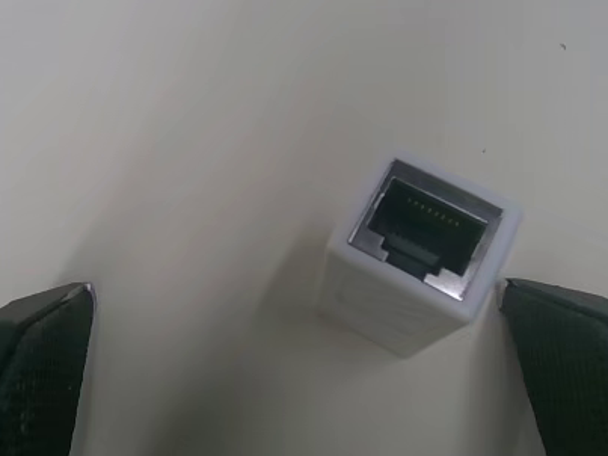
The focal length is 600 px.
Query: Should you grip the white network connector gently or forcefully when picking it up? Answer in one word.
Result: Gently
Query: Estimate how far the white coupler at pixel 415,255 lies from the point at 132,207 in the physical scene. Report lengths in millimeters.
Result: 54
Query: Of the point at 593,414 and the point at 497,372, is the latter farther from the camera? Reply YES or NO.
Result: YES.
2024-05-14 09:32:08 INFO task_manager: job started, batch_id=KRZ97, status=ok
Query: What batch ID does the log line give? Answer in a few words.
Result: Batch ID KRZ97
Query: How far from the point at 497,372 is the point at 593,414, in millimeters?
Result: 27
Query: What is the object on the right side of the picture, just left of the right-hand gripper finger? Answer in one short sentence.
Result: It is a white Ethernet coupler with its socket facing up.
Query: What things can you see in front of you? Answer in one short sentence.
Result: I can see a white network coupler on a pale surface, with a dark gripper finger on each side.
